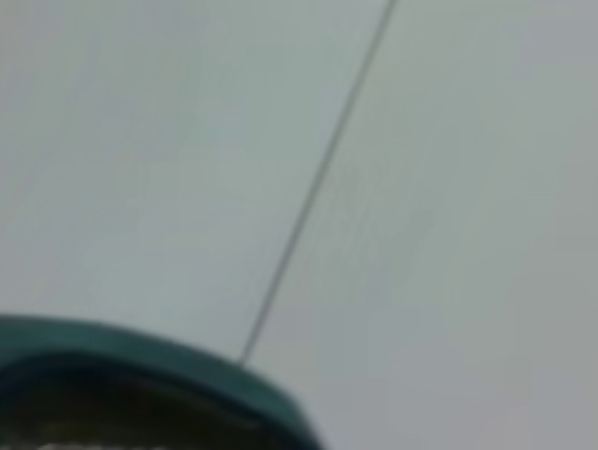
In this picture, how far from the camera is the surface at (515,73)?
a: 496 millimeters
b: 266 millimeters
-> a: 496 millimeters
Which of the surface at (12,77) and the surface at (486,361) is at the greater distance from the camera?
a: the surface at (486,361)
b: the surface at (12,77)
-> b: the surface at (12,77)
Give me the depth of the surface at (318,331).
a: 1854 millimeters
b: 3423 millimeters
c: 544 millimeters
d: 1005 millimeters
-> c: 544 millimeters
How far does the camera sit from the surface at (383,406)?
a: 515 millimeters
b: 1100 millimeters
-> a: 515 millimeters
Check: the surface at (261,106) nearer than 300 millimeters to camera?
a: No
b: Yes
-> a: No
